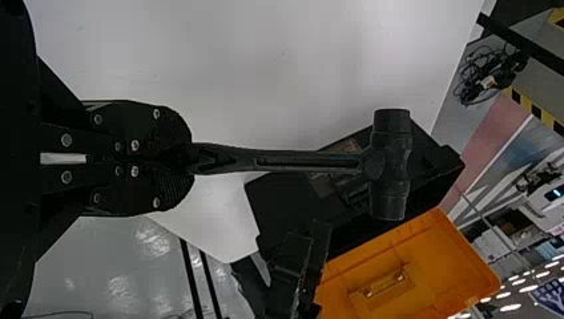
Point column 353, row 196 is twelve centimetres above the tabletop.
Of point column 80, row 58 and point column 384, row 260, point column 384, row 260 is higher.
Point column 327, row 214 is thirteen centimetres above the tabletop.
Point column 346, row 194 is eleven centimetres above the tabletop.
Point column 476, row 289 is thirty-one centimetres above the tabletop.
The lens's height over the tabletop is twenty-eight centimetres.
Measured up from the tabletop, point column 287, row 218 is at ten centimetres.
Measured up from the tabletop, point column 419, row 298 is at twenty-eight centimetres.
